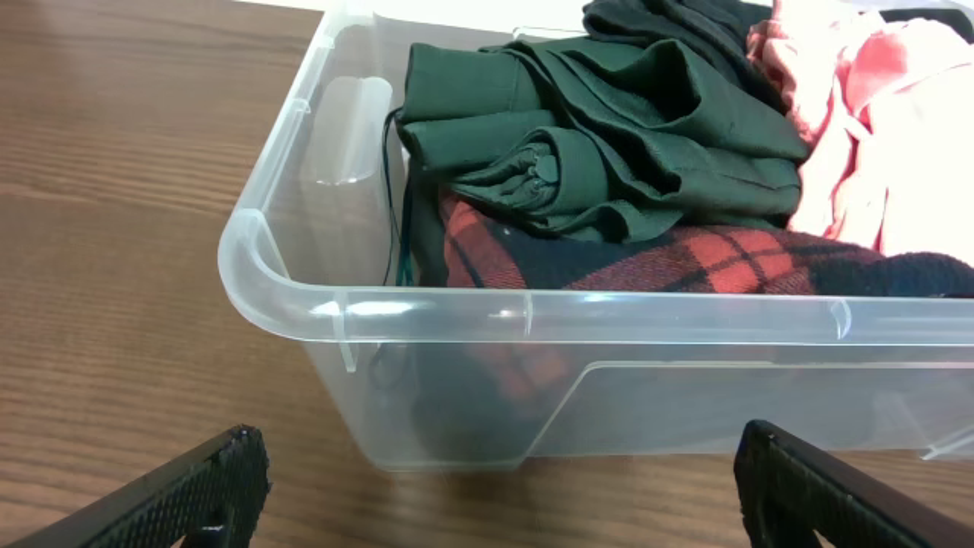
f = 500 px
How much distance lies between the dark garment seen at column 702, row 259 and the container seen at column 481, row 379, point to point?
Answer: 7.7 cm
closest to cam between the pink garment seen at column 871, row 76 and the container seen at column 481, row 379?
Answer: It looks like the container is nearer.
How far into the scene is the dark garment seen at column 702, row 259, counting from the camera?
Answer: Around 15.0 cm.
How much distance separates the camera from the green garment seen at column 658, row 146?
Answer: Roughly 15.6 cm.
